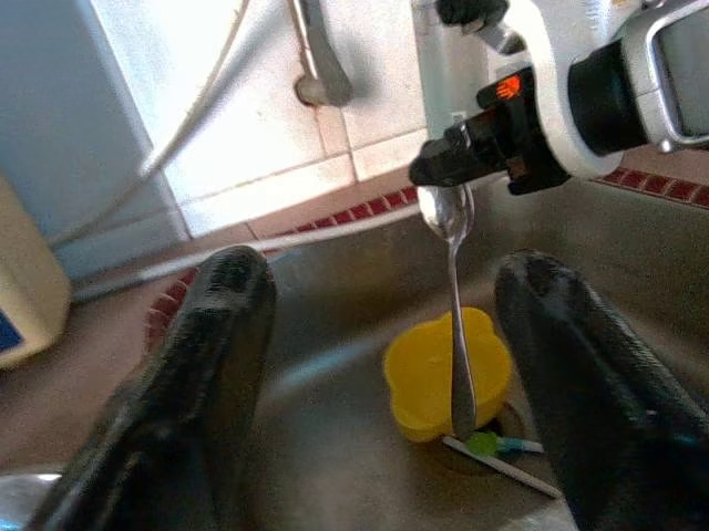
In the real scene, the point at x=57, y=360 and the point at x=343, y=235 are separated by 24 cm, point to point.
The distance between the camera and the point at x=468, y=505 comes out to 33 cm.
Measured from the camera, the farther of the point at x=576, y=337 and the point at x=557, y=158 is the point at x=557, y=158.
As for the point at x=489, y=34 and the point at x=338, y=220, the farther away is the point at x=338, y=220.
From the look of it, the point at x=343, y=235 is 42 cm from the camera.
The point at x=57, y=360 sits 31 cm from the camera.
